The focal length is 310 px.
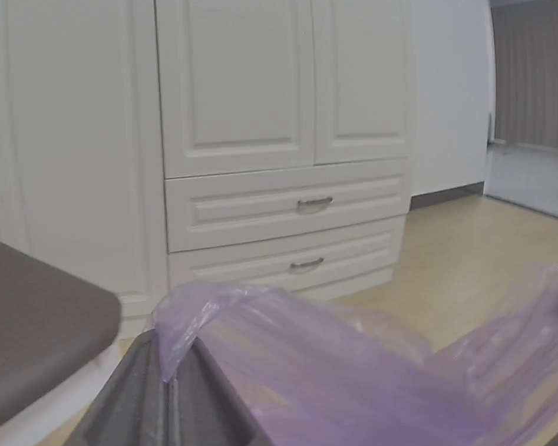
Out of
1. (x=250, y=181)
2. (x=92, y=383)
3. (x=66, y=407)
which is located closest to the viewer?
(x=66, y=407)

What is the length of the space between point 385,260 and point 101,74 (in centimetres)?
102.7

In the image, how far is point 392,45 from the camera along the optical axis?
84.5 centimetres

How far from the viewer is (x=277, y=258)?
0.870m

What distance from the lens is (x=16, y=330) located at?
0.557 ft

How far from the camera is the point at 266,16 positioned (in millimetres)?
636

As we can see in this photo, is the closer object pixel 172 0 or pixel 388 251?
pixel 172 0

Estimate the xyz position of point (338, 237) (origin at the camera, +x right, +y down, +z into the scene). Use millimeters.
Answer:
(177, 44, 951)

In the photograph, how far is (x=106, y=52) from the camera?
491 millimetres

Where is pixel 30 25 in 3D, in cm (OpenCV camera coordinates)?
(-47.1, -40.3, 38.9)

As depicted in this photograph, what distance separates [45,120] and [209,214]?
0.435m

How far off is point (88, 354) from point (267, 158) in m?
0.626

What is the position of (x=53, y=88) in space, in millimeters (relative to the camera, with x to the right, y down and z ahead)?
(-442, -273, 459)

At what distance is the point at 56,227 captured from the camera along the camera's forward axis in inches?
21.94

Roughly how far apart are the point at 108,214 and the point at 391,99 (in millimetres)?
853

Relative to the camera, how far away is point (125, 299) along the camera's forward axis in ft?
2.287

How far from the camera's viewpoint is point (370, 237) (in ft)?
3.350

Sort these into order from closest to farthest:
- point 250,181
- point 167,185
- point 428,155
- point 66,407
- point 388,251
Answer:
point 66,407, point 167,185, point 250,181, point 388,251, point 428,155

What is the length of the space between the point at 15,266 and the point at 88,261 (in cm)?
40.8

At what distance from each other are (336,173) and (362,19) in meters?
0.437

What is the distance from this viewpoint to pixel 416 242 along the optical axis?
1.505 meters

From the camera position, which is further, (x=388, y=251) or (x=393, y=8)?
(x=388, y=251)

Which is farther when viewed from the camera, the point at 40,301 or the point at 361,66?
the point at 361,66
